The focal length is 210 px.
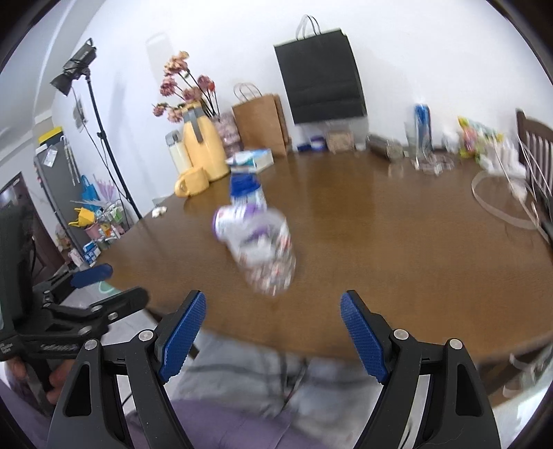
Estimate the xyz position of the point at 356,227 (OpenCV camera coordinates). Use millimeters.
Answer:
(135, -11, 330)

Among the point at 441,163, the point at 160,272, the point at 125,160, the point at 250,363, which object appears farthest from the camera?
the point at 125,160

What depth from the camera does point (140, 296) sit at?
0.460ft

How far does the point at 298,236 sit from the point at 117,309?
284 mm

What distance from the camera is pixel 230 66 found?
0.690m

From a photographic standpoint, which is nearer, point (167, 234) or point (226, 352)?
point (226, 352)

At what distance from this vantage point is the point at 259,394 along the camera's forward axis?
27.9cm

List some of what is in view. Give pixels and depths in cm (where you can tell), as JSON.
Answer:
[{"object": "cup", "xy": [268, 257], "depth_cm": 22.0}, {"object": "chair", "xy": [535, 155]}, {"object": "yellow flask", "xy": [202, 148], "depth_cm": 68.8}, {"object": "yellow mug", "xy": [192, 182], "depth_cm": 66.3}]

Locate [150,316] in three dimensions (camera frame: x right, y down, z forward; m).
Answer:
(-0.418, 0.280, 0.596)

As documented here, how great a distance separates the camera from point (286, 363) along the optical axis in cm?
32.8

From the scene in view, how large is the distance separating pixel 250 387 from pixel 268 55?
40.16 inches

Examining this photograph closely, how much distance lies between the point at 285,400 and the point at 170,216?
558mm

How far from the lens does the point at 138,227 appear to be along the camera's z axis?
23.57 inches

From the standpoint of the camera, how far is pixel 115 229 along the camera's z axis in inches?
62.59

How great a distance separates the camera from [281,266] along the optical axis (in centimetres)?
23.7

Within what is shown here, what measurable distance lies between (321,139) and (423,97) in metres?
0.463

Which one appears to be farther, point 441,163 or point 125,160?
point 125,160

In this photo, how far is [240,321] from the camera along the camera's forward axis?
0.785 ft
